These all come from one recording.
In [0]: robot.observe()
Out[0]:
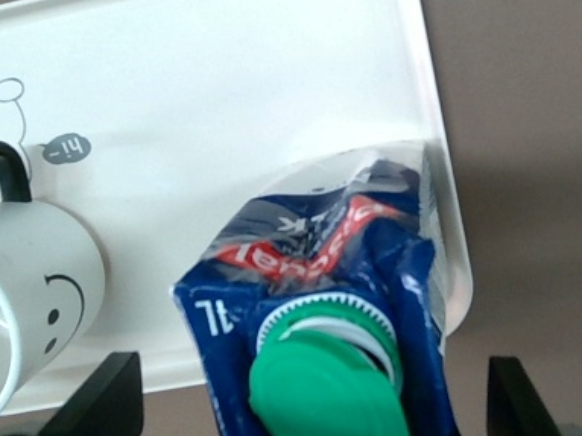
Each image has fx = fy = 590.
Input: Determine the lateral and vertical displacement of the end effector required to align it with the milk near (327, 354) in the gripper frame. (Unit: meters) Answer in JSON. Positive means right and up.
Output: {"right_m": 0.004, "up_m": 0.027}
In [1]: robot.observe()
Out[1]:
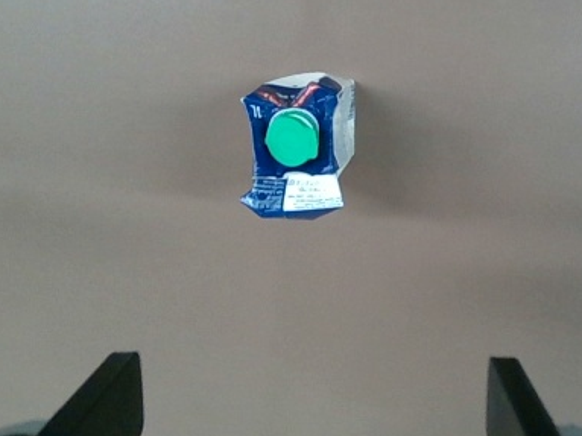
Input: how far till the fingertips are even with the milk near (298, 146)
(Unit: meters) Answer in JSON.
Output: {"estimate_m": 0.190}
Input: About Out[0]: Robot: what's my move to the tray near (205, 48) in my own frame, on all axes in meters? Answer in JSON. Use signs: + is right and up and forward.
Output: {"right_m": -0.069, "up_m": 0.099, "forward_m": 0.159}
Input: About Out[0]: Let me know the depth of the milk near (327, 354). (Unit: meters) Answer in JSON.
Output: {"estimate_m": 0.113}
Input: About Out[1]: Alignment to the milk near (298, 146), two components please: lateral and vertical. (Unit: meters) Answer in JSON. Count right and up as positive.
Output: {"right_m": -0.023, "up_m": 0.044}
